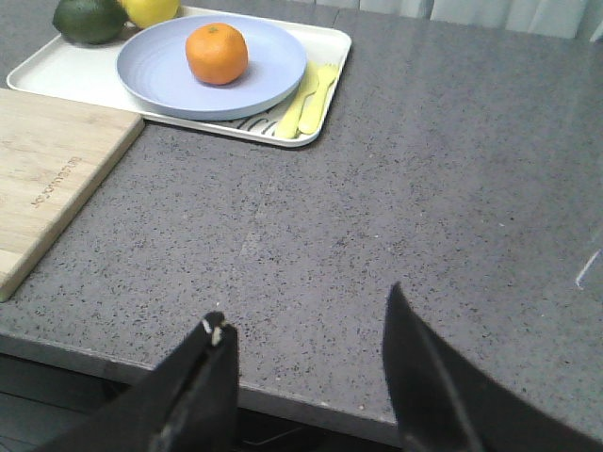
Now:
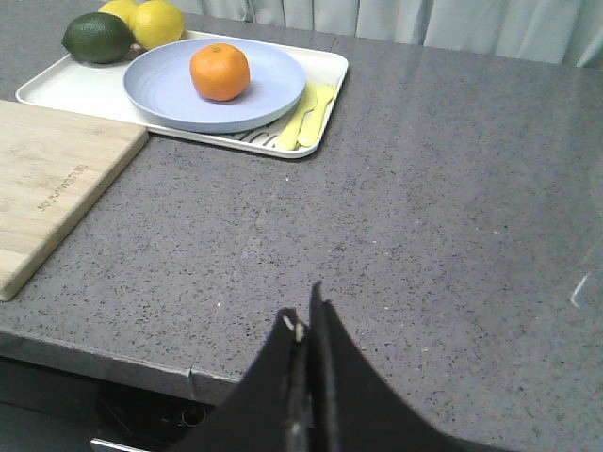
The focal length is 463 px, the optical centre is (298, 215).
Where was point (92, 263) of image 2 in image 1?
[89, 261]
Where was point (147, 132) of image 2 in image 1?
[142, 119]
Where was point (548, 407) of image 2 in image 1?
[551, 410]
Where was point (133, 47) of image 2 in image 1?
[127, 25]
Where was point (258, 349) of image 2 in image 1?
[258, 351]
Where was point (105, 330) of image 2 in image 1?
[103, 332]
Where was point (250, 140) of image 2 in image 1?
[248, 128]
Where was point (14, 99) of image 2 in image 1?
[5, 85]
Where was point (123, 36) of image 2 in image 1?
[116, 13]
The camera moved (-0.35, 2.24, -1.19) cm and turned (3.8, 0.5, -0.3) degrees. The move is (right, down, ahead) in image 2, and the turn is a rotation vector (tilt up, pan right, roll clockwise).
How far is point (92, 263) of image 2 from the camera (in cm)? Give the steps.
In image 1: (89, 261)
Lens distortion: small
Corrected for the turn = (89, 261) rotated by (-3.8, -0.5, 0.3) degrees = (82, 291)
Parallax in y = 291 − 263 = 28 px
Pixels from centre = 291 − 215 = 76 px
Depth = (focal length × move down − pixels from centre × move ahead) ÷ parallax = (463 × 2.24 − 76 × (-1.19)) ÷ 28 = (1037.12 − (-90.44)) ÷ 28 = 1127.56 ÷ 28 = 40.3 cm
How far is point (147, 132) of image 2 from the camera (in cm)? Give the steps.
In image 1: (142, 119)
Lens distortion: small
Corrected for the turn = (142, 119) rotated by (-3.8, -0.5, 0.3) degrees = (140, 150)
Parallax in y = 150 − 132 = 18 px
Pixels from centre = 150 − 215 = -65 px
Depth = (focal length × move down − pixels from centre × move ahead) ÷ parallax = (463 × 2.24 − (-65) × (-1.19)) ÷ 18 = (1037.12 − 77.35) ÷ 18 = 959.77 ÷ 18 = 53.3 cm
